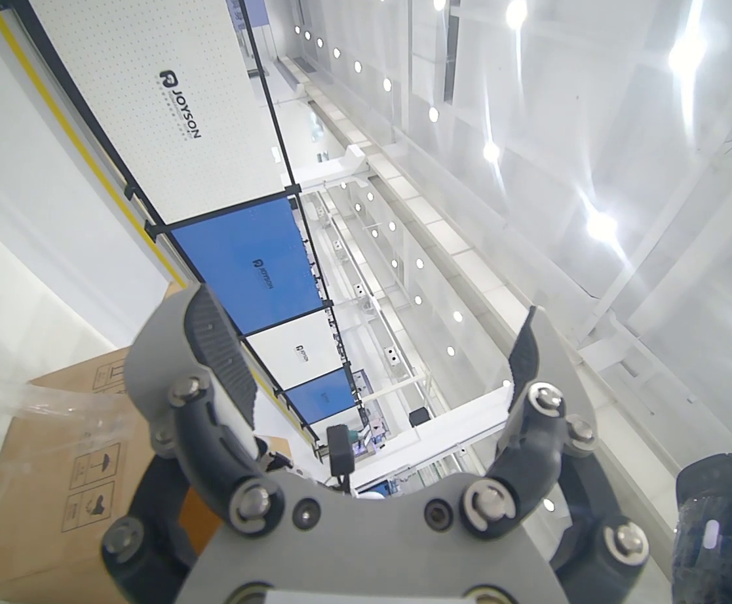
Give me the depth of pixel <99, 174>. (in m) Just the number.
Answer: 1.9
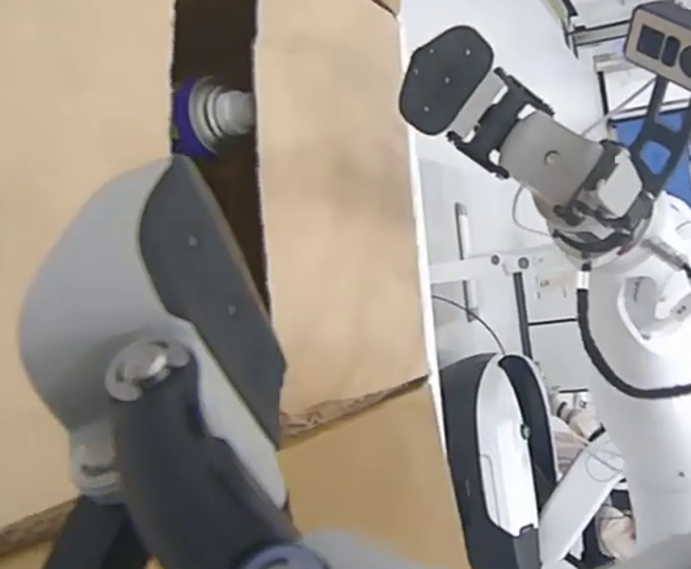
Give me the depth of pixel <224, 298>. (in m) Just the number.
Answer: 0.1
